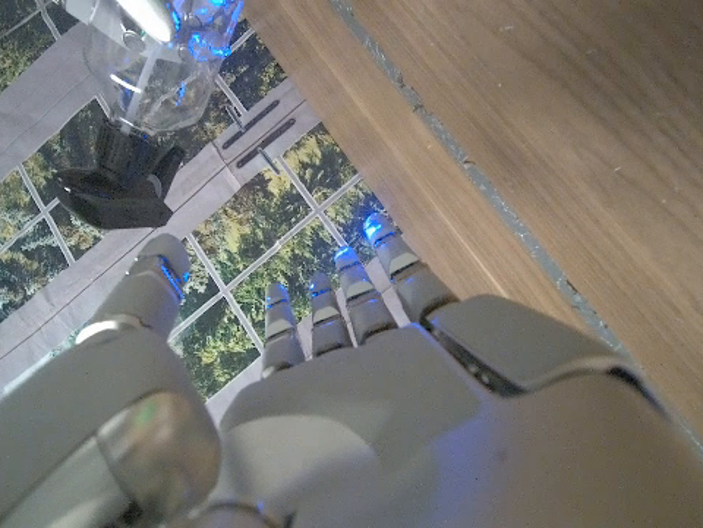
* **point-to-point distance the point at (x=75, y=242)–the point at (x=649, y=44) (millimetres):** 737
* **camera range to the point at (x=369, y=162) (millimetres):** 474
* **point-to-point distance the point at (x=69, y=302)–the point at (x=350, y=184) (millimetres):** 525
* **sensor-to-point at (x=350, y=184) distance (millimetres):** 556
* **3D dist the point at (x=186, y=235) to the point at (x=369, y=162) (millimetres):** 330
